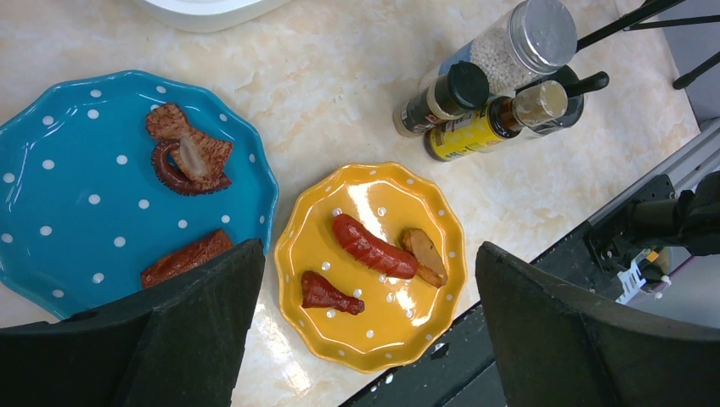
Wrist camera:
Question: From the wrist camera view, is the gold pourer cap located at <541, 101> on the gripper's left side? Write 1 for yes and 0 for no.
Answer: 0

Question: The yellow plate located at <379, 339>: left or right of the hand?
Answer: right

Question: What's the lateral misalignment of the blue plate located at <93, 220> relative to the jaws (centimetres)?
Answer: left 20.7 centimetres

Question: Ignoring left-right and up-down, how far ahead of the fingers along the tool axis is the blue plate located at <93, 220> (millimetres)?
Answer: 86 millimetres

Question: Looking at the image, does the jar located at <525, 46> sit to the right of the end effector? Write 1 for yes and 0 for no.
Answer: 1

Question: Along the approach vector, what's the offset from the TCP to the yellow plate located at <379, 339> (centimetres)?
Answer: 4.7 centimetres

